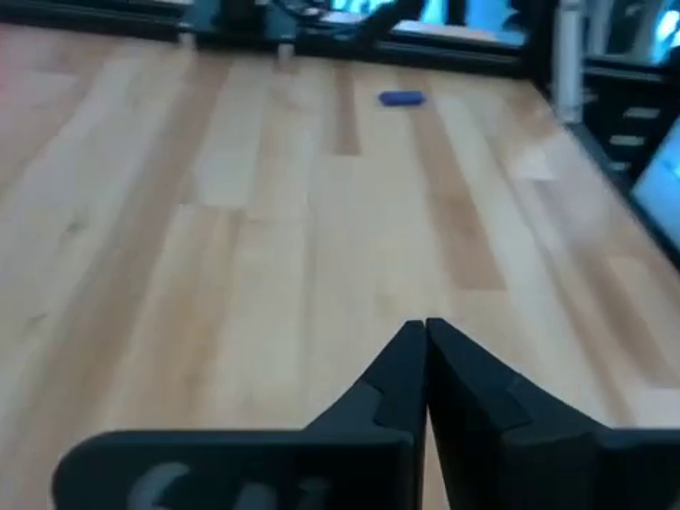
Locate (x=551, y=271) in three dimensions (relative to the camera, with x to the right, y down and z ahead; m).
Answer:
(0.151, 0.012, 0.313)

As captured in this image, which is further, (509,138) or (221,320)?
(509,138)

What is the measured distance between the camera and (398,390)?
0.068 m

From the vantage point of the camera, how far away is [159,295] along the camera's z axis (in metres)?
0.270

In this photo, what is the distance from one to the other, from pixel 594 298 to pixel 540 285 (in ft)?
0.123

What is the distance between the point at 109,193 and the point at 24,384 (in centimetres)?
14.9

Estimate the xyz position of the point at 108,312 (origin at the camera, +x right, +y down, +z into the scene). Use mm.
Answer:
(-125, 31, 259)

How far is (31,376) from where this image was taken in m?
0.228

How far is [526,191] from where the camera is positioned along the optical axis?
384 mm

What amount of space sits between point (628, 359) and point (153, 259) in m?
0.295

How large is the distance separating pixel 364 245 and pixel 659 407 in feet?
0.658

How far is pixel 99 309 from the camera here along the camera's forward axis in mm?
260

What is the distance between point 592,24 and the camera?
0.560 metres

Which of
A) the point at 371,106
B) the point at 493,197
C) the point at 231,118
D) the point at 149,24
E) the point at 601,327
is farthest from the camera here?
the point at 149,24

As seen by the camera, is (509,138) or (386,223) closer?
(386,223)

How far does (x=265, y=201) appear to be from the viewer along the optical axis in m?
0.341

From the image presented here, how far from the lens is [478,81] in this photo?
552 mm
